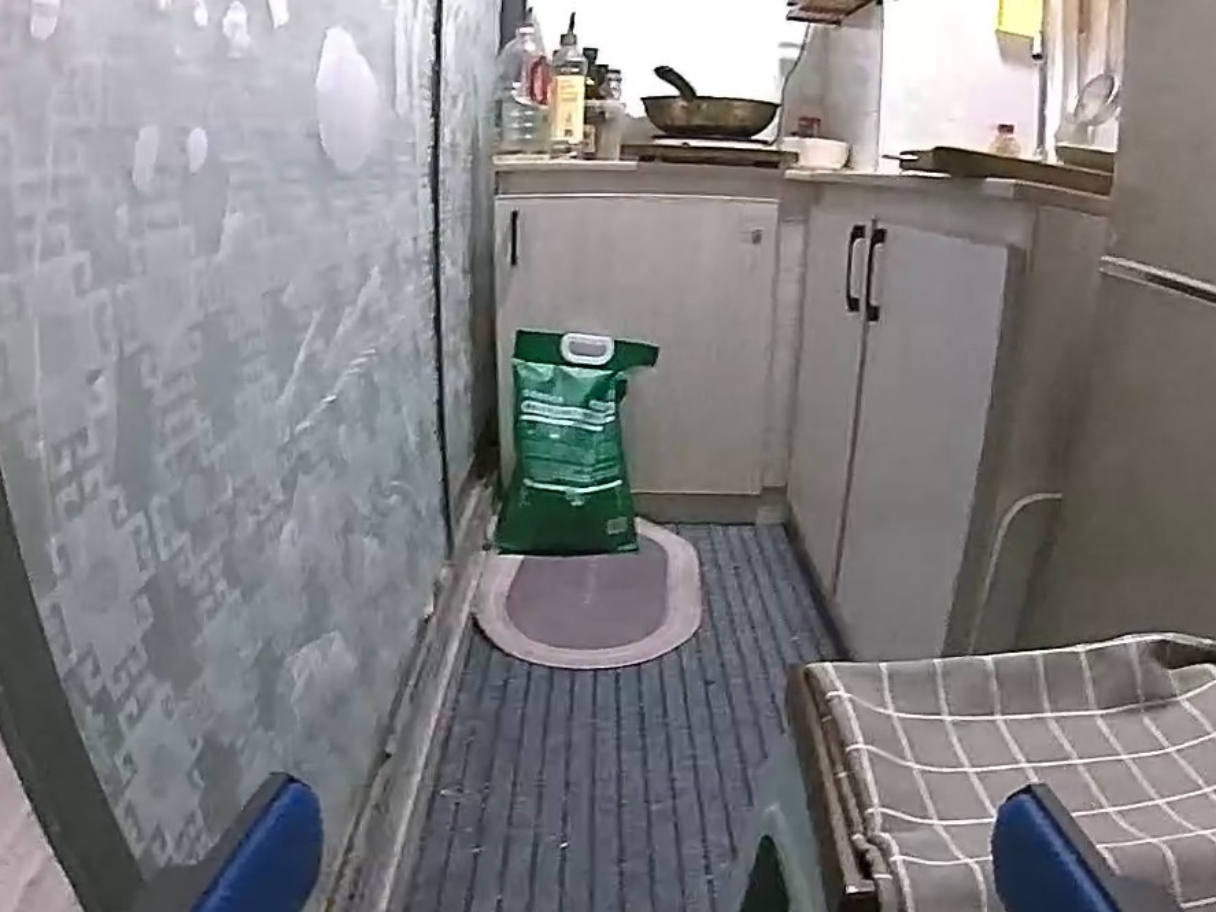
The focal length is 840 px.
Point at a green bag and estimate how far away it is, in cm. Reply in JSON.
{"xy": [570, 502], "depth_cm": 157.6}
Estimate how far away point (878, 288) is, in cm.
110.8
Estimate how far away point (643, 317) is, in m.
1.58
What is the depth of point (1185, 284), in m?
0.52
